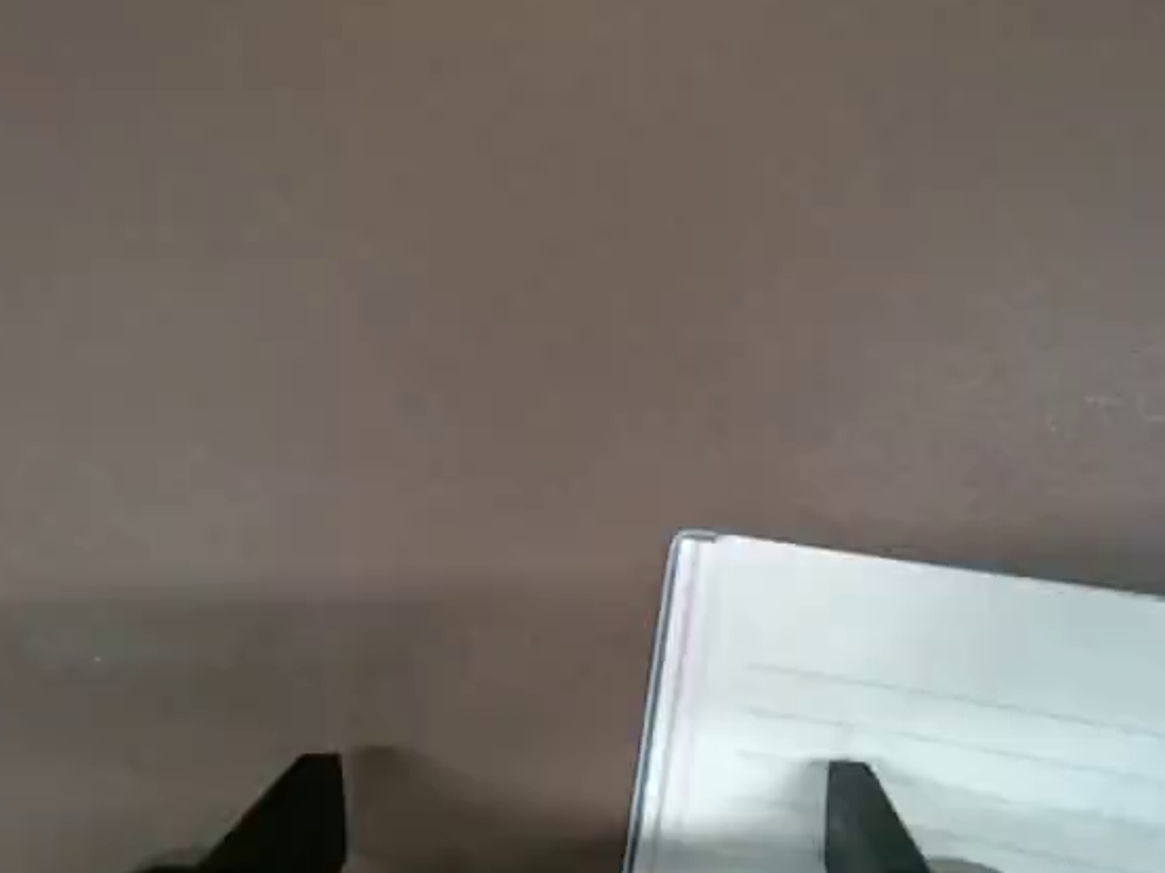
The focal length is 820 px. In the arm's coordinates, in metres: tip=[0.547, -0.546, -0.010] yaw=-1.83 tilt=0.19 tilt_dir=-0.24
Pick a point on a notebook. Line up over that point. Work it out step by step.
Notebook: at (1092, 743)
Going straight down, the gripper lands at: (588, 768)
Gap right in the picture ≈ 0.088 m
Gap up in the picture ≈ 0.008 m
Picture right, in the arm's axes = (cos(yaw), sin(yaw)) = (cos(-1.83), sin(-1.83)) = (-0.256, -0.967)
Picture up, in the arm's axes = (-sin(yaw), cos(yaw)) = (0.967, -0.256)
Move = gap right · picture right + gap up · picture up = 0.088 · (-0.256, -0.967) + 0.008 · (0.967, -0.256) = (-0.015, -0.087) m
New position = tip + move = (0.547, -0.546) + (-0.015, -0.087) = (0.532, -0.633) m
Distance to move = √((-0.015)² + (-0.087)²) = 0.088 m
Lined up to begin with (within 0.02 m)? 0.088 ≥ 0.02, so no
